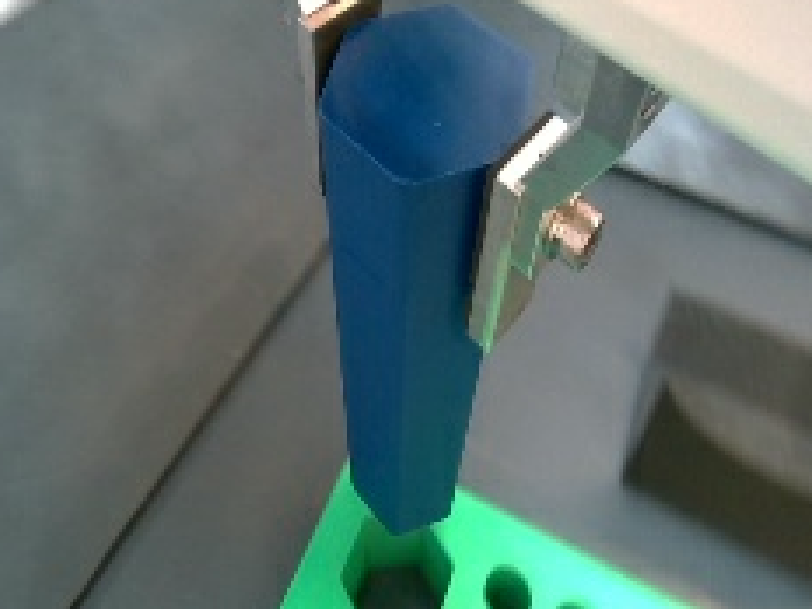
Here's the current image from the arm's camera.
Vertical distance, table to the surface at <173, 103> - 10 cm
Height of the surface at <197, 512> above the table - 0 cm
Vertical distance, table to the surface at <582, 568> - 5 cm
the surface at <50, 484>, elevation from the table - 4 cm
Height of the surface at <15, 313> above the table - 9 cm
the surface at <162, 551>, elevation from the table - 0 cm
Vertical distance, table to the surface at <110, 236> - 8 cm
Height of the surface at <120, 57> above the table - 13 cm
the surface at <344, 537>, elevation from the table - 5 cm
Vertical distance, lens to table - 30 cm
